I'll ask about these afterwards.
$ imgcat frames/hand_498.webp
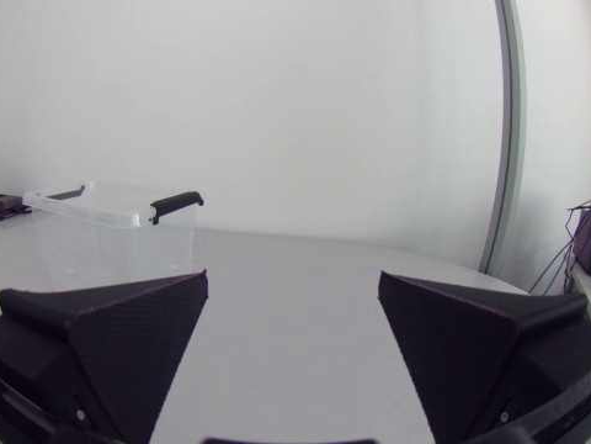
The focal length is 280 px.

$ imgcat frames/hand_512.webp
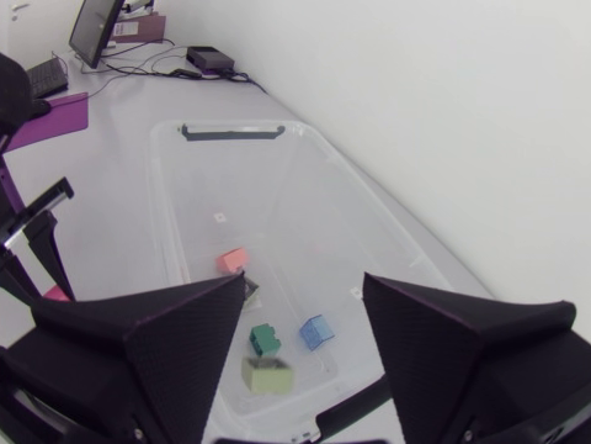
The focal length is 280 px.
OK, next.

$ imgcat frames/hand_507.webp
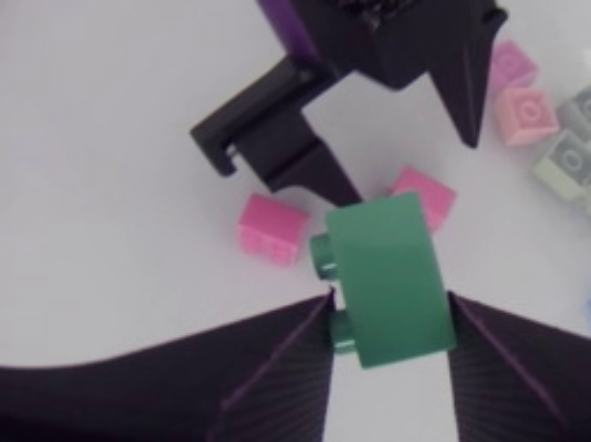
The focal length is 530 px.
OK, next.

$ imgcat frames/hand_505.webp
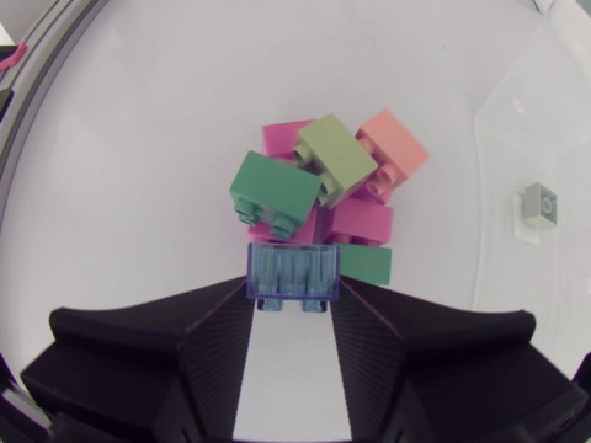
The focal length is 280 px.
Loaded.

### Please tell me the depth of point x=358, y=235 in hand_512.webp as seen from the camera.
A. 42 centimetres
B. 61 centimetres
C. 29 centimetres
C

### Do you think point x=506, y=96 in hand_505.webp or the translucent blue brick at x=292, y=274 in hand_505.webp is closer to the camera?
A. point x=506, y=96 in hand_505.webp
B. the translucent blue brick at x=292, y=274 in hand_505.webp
B

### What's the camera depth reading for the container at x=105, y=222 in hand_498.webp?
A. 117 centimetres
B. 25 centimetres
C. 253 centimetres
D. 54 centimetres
B

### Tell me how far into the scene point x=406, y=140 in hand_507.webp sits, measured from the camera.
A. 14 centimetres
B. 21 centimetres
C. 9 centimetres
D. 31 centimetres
D

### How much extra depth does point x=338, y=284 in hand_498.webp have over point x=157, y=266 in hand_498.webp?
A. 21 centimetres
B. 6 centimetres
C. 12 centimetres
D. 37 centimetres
A

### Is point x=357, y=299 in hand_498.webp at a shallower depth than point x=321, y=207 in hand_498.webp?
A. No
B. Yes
B

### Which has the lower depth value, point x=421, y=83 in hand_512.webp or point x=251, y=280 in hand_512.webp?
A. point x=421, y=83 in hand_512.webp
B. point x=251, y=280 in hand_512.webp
B

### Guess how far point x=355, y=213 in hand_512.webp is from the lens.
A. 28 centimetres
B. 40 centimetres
A

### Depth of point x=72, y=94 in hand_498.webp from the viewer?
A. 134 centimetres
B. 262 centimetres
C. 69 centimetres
C

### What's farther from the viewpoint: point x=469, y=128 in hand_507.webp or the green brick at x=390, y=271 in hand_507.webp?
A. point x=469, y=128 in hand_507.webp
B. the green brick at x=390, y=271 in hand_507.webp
A

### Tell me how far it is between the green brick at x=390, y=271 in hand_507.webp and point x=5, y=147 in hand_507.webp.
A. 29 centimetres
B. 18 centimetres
A

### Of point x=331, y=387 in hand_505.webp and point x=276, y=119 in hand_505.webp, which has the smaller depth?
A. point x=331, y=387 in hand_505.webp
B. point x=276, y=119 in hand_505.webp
A

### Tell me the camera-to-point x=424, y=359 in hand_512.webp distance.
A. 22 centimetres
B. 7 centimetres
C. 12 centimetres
B

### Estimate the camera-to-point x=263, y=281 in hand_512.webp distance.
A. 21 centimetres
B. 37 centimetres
B

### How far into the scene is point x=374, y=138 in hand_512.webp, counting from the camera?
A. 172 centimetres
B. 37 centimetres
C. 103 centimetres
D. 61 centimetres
D

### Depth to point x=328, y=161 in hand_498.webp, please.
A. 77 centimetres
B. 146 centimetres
A

